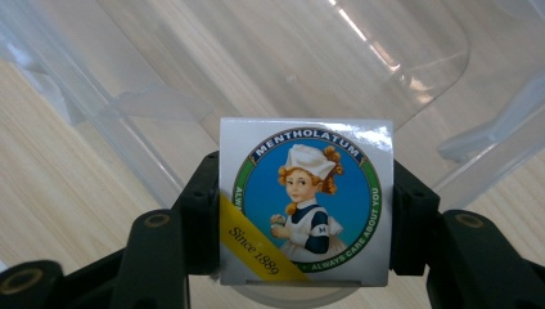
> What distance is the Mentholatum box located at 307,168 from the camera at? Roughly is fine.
8 cm.
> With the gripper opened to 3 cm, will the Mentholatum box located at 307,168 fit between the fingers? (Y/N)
N.
